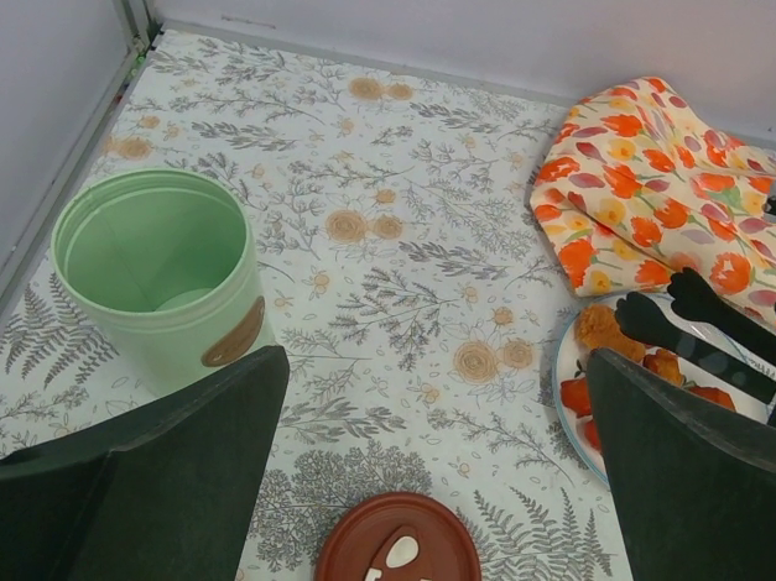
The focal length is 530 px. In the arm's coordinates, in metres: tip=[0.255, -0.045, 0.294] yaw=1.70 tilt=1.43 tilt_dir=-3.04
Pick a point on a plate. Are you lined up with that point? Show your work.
Plate: at (572, 355)
Going straight down, the gripper lands at: (376, 514)
Offset right in the picture ≈ 0.166 m
Offset up in the picture ≈ 0.140 m
Picture right, in the arm's axes = (cos(yaw), sin(yaw)) = (cos(1.70), sin(1.70)) = (-0.129, 0.992)
Picture up, in the arm's axes = (-sin(yaw), cos(yaw)) = (-0.992, -0.129)
Move = offset right · picture right + offset up · picture up = 0.166 · (-0.129, 0.992) + 0.140 · (-0.992, -0.129) = (-0.160, 0.147) m
Goal = tip + move = (0.255, -0.045) + (-0.160, 0.147) = (0.095, 0.102) m
Length of the move = √((-0.160)² + 0.147²) = 0.217 m
Lined up (within 0.02 m)? 0.217 ≥ 0.02, so no
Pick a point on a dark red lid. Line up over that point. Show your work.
Dark red lid: at (397, 512)
Going straight down, the gripper lands at: (376, 514)
Offset right in the picture ≈ 0.015 m
Offset up in the picture ≈ 0.002 m
Picture right, in the arm's axes = (cos(yaw), sin(yaw)) = (cos(1.70), sin(1.70)) = (-0.129, 0.992)
Picture up, in the arm's axes = (-sin(yaw), cos(yaw)) = (-0.992, -0.129)
Move = offset right · picture right + offset up · picture up = 0.015 · (-0.129, 0.992) + 0.002 · (-0.992, -0.129) = (-0.004, 0.015) m
Goal = tip + move = (0.255, -0.045) + (-0.004, 0.015) = (0.251, -0.030) m
Length of the move = √((-0.004)² + 0.015²) = 0.016 m
Lined up already (within 0.02 m)? 0.016 < 0.02, so yes
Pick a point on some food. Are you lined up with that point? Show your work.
Food: at (598, 333)
Going straight down, the gripper lands at: (376, 514)
Offset right in the picture ≈ 0.185 m
Offset up in the picture ≈ 0.153 m
Picture right, in the arm's axes = (cos(yaw), sin(yaw)) = (cos(1.70), sin(1.70)) = (-0.129, 0.992)
Picture up, in the arm's axes = (-sin(yaw), cos(yaw)) = (-0.992, -0.129)
Move = offset right · picture right + offset up · picture up = 0.185 · (-0.129, 0.992) + 0.153 · (-0.992, -0.129) = (-0.176, 0.164) m
Goal = tip + move = (0.255, -0.045) + (-0.176, 0.164) = (0.079, 0.119) m
Length of the move = √((-0.176)² + 0.164²) = 0.241 m
Lined up (within 0.02 m)? 0.241 ≥ 0.02, so no
